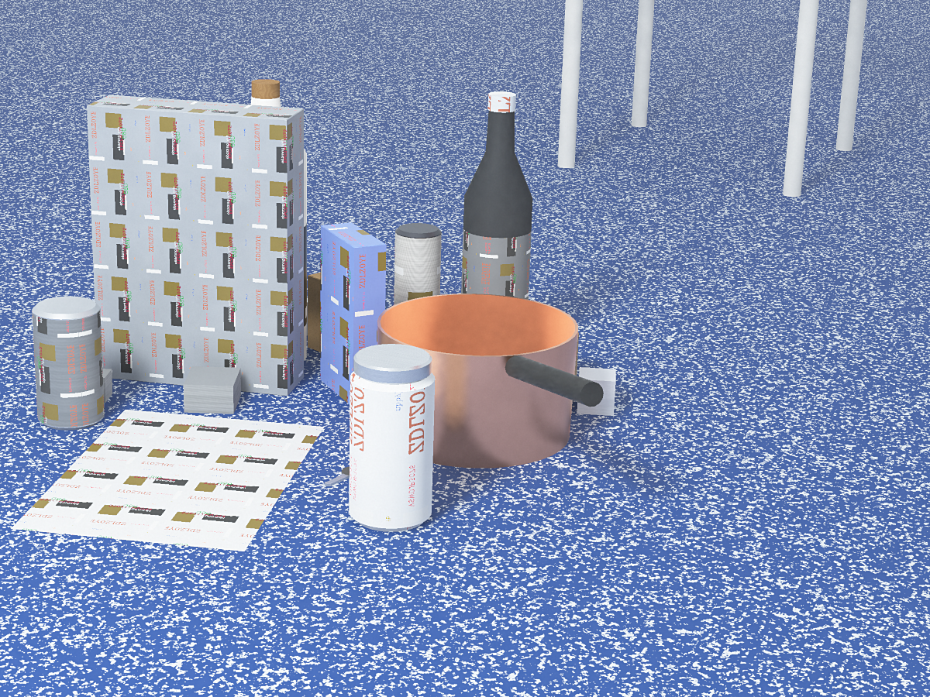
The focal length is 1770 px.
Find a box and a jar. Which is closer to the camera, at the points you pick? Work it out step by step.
Box: at (198, 238), depth ≈ 183.5 cm
Jar: at (391, 437), depth ≈ 152.5 cm
Compare the depths: 152.5 < 183.5
Closer to the camera: jar
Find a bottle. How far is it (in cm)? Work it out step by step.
Position in the image: (497, 212)
Edge pixels: (465, 193), (531, 196)
Apparent span = √((531 - 465)² + (196 - 193)²) = 66 px
Actual span ≈ 7.2 cm
Distance = focal length · actual span / apparent span = 1770 · 7.2 / 66 = 193.1 cm
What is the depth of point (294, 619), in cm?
140.0
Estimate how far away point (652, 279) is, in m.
2.32
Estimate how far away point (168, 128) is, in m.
1.80
